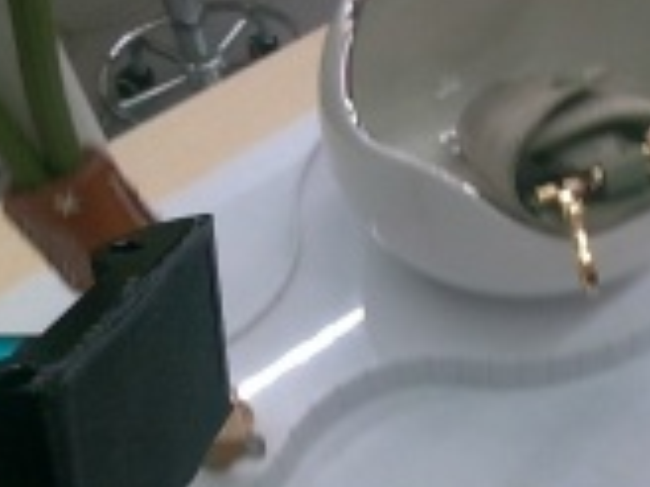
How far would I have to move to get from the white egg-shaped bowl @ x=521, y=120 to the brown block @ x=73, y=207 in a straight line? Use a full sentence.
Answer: The white egg-shaped bowl @ x=521, y=120 and the brown block @ x=73, y=207 sit about 0.121 meters from each other.
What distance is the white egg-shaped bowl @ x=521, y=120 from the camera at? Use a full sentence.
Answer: The picture puts the white egg-shaped bowl @ x=521, y=120 at a depth of 0.239 meters.
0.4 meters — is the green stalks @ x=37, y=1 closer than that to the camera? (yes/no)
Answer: yes
